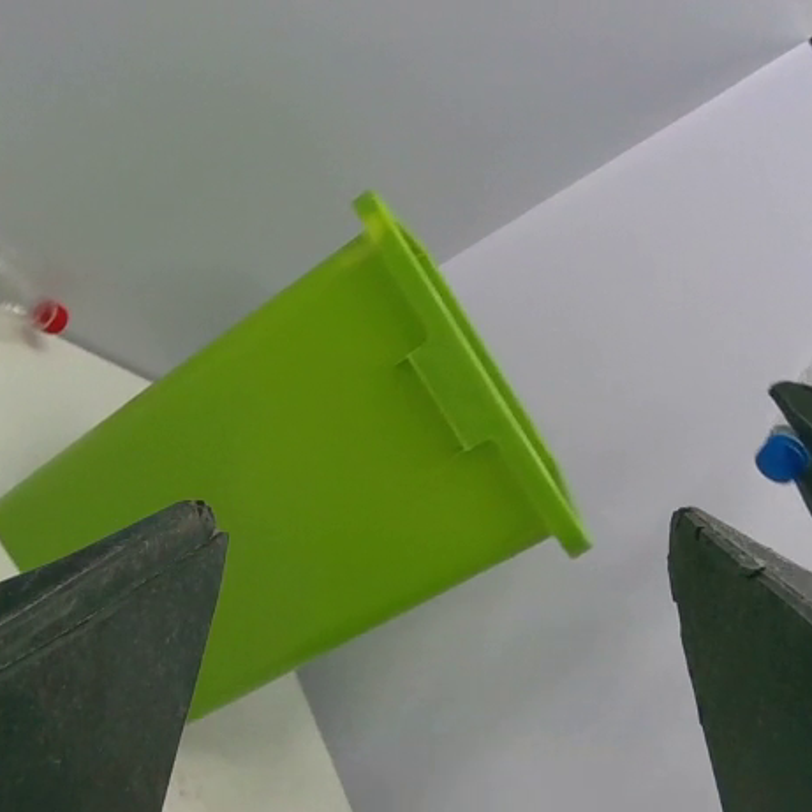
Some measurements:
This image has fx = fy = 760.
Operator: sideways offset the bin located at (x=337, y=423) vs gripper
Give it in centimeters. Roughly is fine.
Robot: left: 9 cm
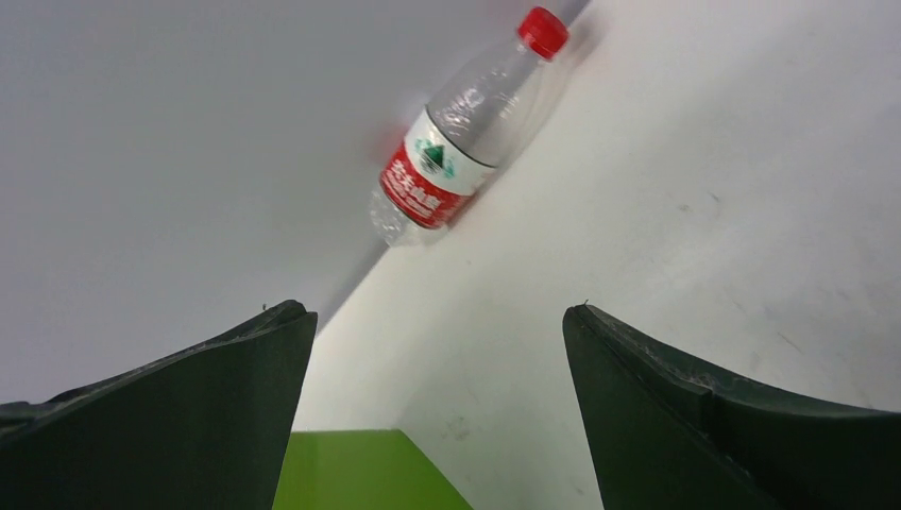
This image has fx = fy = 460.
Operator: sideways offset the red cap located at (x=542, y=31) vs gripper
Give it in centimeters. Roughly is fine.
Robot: right: 6 cm
